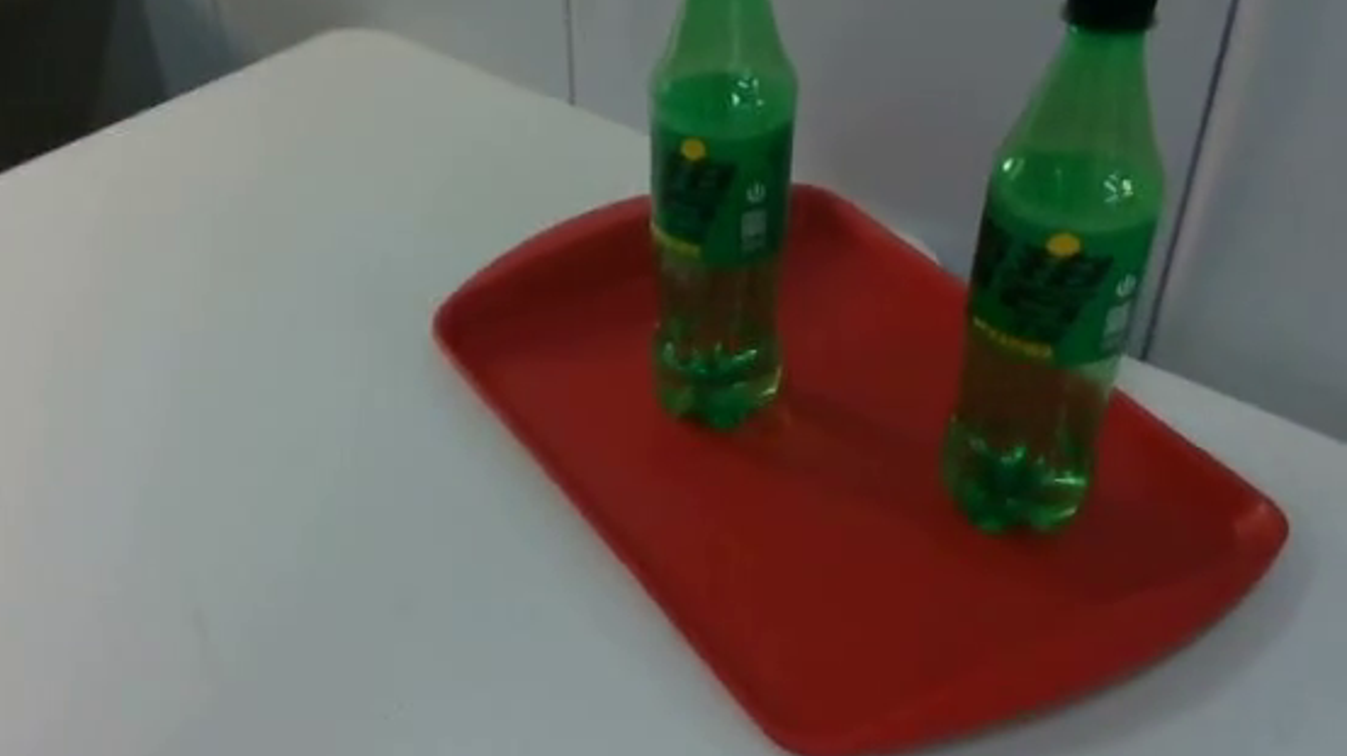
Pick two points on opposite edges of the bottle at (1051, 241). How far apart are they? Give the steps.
Actual size ≈ 6.0 cm
Edges: (984, 225), (1146, 265)
Size in the image = sqrt((1146 - 984)^2 + (265 - 225)^2) = 167 px
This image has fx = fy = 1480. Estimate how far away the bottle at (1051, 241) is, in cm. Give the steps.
Distance = focal length * actual size / size in the image = 1480 * 6.0 / 167 = 53.2 cm
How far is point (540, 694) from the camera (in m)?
0.59
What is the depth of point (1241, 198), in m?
0.69
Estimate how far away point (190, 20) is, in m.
1.26
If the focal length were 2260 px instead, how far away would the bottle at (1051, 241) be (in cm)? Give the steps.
Distance = focal length * actual size / size in the image = 2260 * 6.0 / 167 = 81.2 cm
